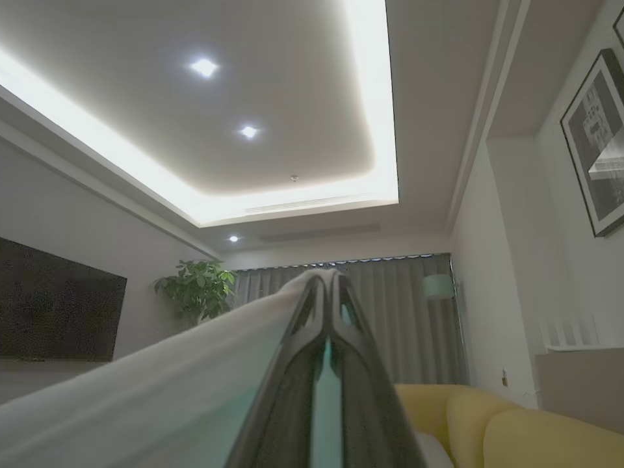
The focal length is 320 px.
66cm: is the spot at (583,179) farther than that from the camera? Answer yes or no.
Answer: yes
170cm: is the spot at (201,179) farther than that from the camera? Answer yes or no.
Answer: yes
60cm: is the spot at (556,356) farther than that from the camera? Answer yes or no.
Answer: yes
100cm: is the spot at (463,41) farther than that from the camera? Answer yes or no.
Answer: yes
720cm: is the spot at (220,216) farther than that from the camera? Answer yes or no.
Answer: no
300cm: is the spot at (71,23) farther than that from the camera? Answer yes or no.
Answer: no
